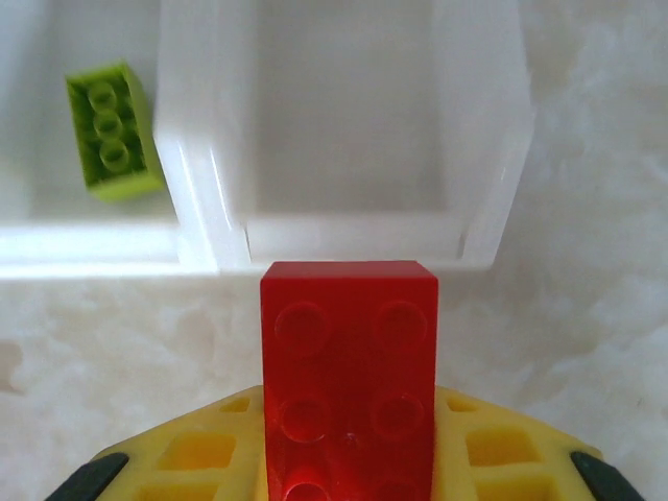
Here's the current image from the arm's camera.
I want the one farther from the camera, the red lego seen at x=349, y=365 or pixel x=242, y=142.
=> Of the red lego seen at x=349, y=365 and pixel x=242, y=142, the one sitting further away is pixel x=242, y=142.
What depth does the camera see pixel x=588, y=139 at?
=> Along the camera's viewing axis, pixel x=588, y=139 is 22.3 cm out.
What's nearer the camera in this picture, pixel x=414, y=256 or pixel x=145, y=300?
=> In the depth comparison of pixel x=414, y=256 and pixel x=145, y=300, the closer one is pixel x=414, y=256.
what is distance between pixel x=17, y=39 and the red lego seen at x=349, y=365
=> Going straight from pixel x=17, y=39 to the red lego seen at x=349, y=365 covers 25.7 cm.
Can you tell how far pixel x=636, y=387 is from the camera?
=> The camera sees pixel x=636, y=387 at a depth of 19.8 cm.
what is distance between pixel x=242, y=142 and pixel x=588, y=139
=> The estimated distance from pixel x=588, y=139 to pixel x=242, y=142 is 18.5 cm.
From the camera, how far is pixel x=17, y=39?
=> The distance between the lens and pixel x=17, y=39 is 21.3 cm.
